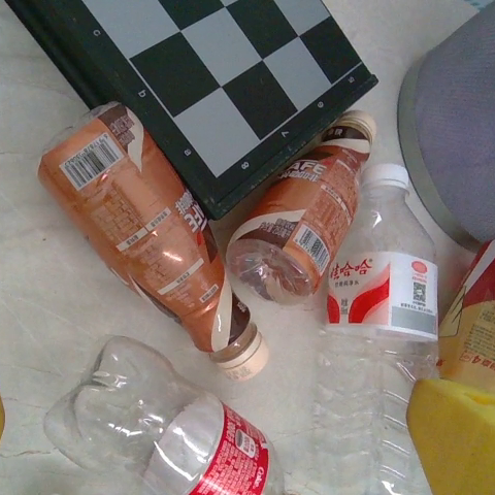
| the checkerboard @ (218, 72) forward distance from tips along the gripper's pointing direction | 19 cm |
| the white-and-red-labelled bottle @ (381, 299) lateral offset from jaws | right: 11 cm |
| sideways offset of the checkerboard @ (218, 72) from fingertips | right: 1 cm |
